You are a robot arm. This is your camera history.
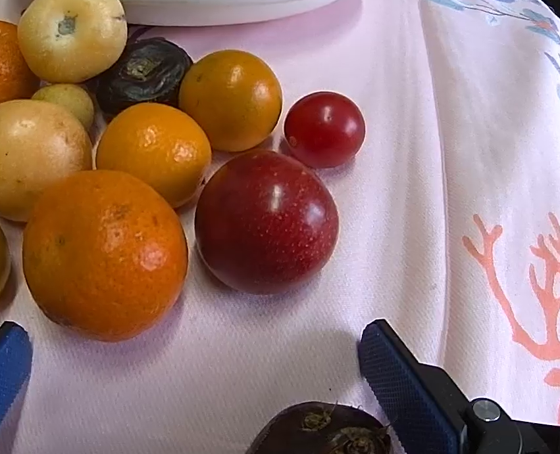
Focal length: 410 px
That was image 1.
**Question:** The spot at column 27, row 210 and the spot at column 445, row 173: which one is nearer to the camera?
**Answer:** the spot at column 27, row 210

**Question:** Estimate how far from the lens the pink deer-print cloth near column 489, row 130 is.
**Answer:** approximately 186 mm

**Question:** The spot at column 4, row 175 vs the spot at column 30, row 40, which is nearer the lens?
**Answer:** the spot at column 4, row 175

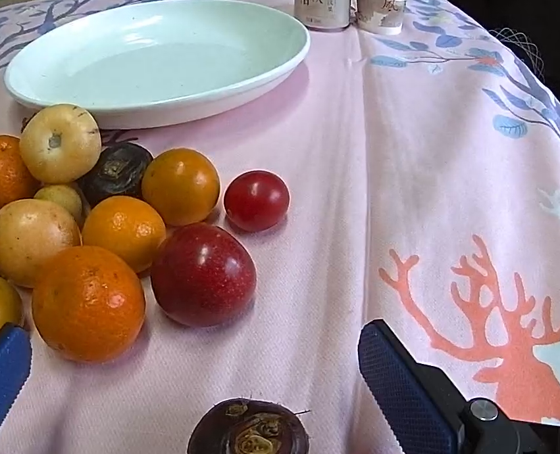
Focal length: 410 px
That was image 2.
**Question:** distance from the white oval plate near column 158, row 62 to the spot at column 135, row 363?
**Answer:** approximately 276 mm

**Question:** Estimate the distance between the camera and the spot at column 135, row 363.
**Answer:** approximately 148 mm

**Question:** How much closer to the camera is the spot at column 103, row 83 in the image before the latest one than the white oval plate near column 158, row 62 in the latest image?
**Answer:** 187 mm

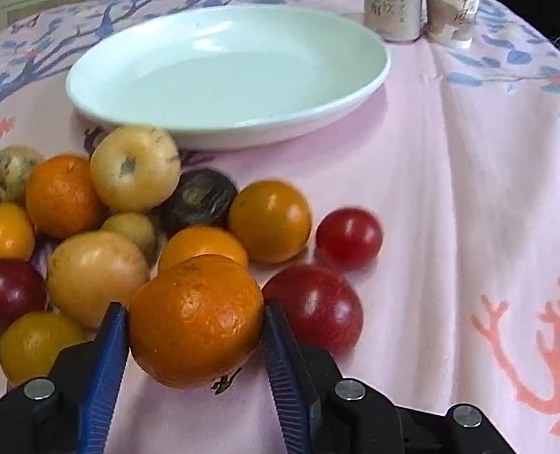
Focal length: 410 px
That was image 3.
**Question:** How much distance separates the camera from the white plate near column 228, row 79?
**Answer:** approximately 320 mm

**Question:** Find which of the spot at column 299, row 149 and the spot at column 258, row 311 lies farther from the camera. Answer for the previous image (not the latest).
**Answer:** the spot at column 299, row 149

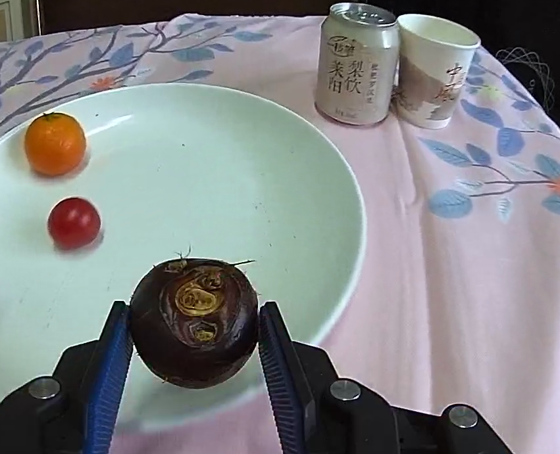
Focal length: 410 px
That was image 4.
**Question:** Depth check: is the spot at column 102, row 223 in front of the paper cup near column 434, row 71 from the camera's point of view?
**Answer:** yep

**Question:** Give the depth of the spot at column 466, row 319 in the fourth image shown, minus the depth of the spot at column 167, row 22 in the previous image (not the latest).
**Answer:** -159 mm

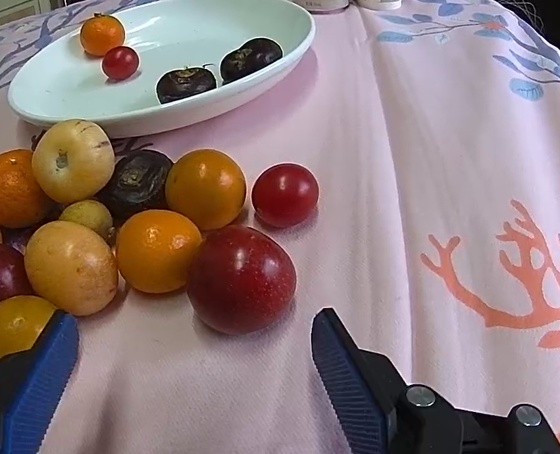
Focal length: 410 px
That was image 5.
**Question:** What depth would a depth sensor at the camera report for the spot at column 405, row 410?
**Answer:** approximately 77 mm

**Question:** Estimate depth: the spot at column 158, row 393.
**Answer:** approximately 141 mm

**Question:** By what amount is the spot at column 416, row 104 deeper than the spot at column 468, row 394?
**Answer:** approximately 123 mm

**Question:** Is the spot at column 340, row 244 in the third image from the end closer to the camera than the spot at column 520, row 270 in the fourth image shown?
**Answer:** yep

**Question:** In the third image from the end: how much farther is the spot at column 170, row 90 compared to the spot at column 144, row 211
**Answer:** approximately 122 mm

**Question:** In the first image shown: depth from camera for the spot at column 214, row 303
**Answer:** approximately 121 mm

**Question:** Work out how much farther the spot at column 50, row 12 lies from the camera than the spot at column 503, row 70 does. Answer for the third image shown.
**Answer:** approximately 220 mm

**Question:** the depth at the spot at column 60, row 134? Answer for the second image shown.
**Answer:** approximately 175 mm

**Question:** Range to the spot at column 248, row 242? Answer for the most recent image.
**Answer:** approximately 145 mm

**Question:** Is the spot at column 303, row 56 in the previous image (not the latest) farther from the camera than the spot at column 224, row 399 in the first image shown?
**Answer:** yep

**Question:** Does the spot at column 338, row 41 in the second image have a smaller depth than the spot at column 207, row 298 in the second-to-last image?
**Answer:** nope

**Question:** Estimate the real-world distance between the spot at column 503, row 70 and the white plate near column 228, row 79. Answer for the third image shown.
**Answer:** approximately 272 mm

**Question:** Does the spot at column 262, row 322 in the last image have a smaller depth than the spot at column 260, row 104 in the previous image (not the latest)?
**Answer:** yep

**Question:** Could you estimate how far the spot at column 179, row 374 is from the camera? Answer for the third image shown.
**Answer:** approximately 108 mm

